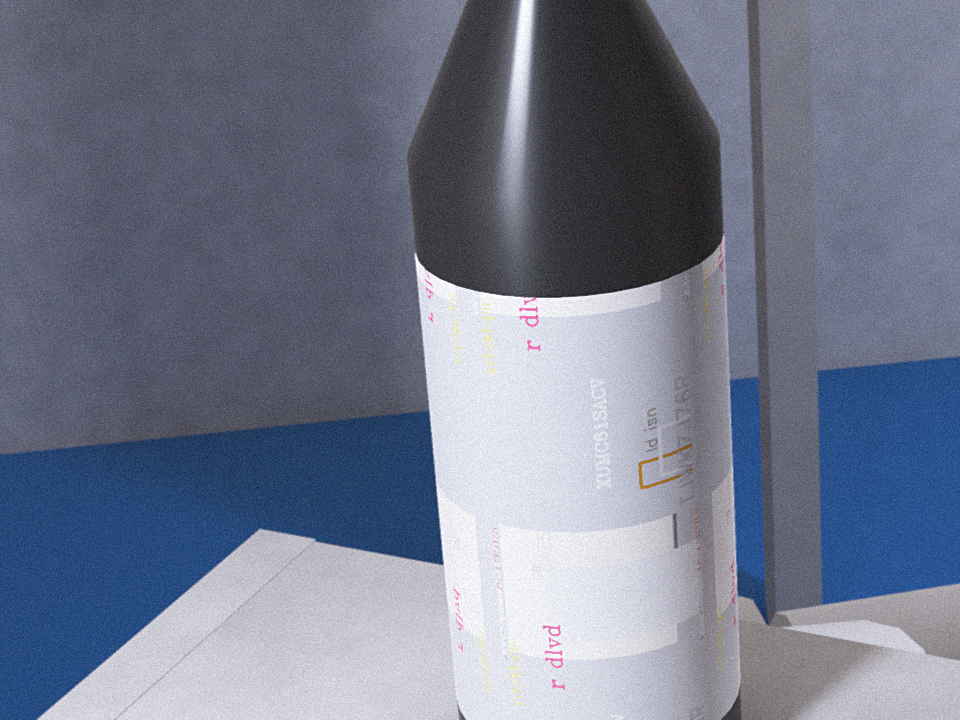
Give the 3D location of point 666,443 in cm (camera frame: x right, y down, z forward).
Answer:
(3.9, 1.7, 49.9)

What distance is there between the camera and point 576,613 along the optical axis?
0.510 m

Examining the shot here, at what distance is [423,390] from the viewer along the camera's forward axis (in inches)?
159.82

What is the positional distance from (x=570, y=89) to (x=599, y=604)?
4.37 inches

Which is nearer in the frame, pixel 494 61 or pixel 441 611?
pixel 494 61

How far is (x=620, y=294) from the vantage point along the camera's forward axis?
48.1 cm

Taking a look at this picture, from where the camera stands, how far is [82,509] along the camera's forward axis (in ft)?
12.585

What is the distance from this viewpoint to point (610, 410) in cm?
49.1

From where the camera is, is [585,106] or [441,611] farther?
[441,611]

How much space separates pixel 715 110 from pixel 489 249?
346.2 centimetres

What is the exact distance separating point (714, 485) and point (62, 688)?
9.601ft

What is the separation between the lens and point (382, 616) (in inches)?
24.40

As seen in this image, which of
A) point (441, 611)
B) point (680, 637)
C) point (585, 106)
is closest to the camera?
point (585, 106)

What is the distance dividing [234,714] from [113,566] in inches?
122.82

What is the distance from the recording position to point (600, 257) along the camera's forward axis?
0.477 m

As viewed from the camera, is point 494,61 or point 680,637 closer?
point 494,61

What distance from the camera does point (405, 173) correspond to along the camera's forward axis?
12.802ft

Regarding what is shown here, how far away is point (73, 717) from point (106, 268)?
11.115 feet

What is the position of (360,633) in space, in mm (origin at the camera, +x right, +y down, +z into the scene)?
(-30, 69, 613)

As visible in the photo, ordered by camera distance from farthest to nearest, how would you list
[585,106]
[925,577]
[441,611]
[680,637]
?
[925,577]
[441,611]
[680,637]
[585,106]

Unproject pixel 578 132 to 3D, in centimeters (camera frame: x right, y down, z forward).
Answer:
(1.9, -4.5, 47.2)

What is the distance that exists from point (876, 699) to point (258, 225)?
3.395m

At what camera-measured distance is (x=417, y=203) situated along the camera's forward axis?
49.6cm
